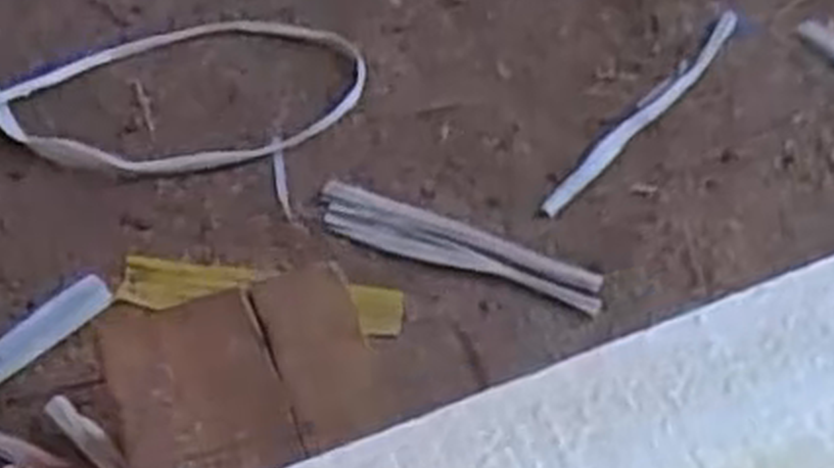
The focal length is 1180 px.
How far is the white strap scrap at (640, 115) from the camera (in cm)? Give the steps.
Endpoints: (737, 19), (544, 218)
Real size: about 16.9 cm
Size in pixels = sqrt((737 - 544)^2 + (218 - 19)^2) = 277 px
Depth = focal length * real size / size in pixels = 1180 * 16.9 / 277 = 72.0 cm
